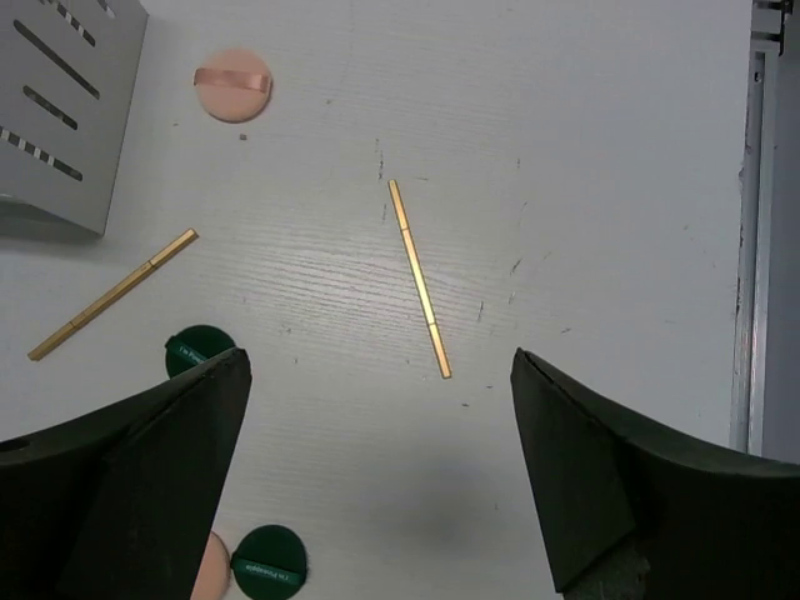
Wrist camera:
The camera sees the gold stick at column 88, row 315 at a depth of 36.4 centimeters.
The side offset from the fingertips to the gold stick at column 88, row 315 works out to 22.9 centimeters left.
